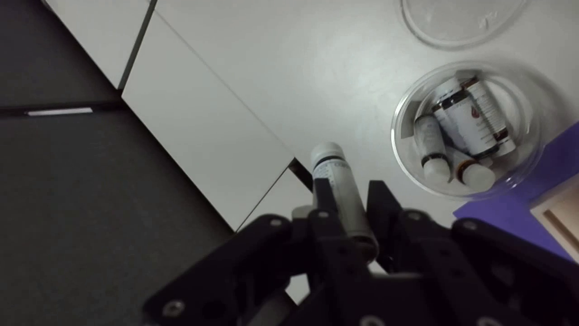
### Looking at the picture, what's the actual width of the small white bottle at 475,175 (cm)?
2.3 centimetres

### Checking: how far is the bowl at 511,86 from my camera right now (cm)?
31.6 centimetres

### nearer the camera? the small white bottle at 475,175 or the cylindrical bottle at 330,165
the cylindrical bottle

